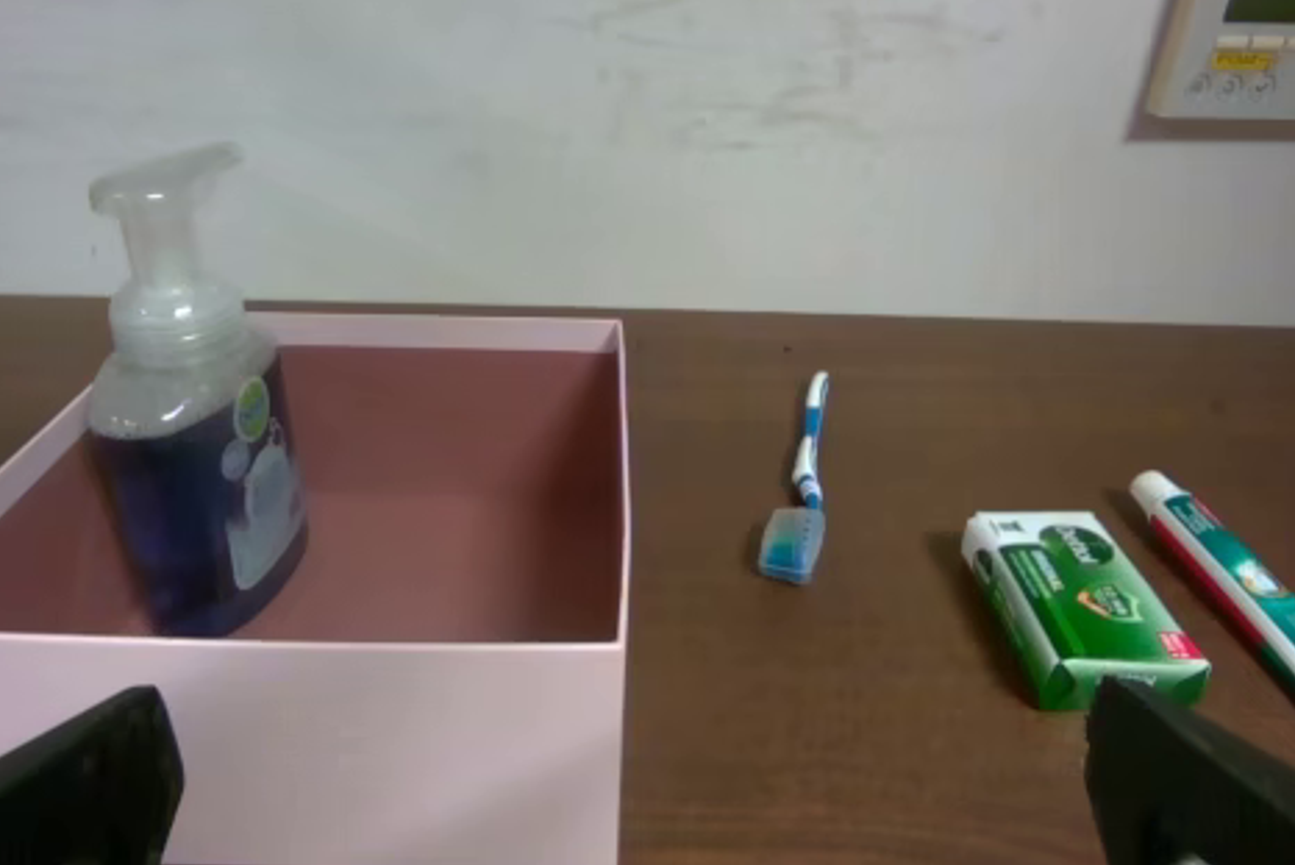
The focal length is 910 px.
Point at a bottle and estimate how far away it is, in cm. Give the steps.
Location: (187, 413)
Opposite edges: (89, 414), (283, 378)
Size in the image = √((283 − 89)² + (414 − 378)²) = 197 px
Actual size ≈ 6.5 cm
Depth = focal length × actual size / size in the image = 910 × 6.5 / 197 = 30.0 cm
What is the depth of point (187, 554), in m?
0.318
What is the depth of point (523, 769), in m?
0.229
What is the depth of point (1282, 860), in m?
0.067
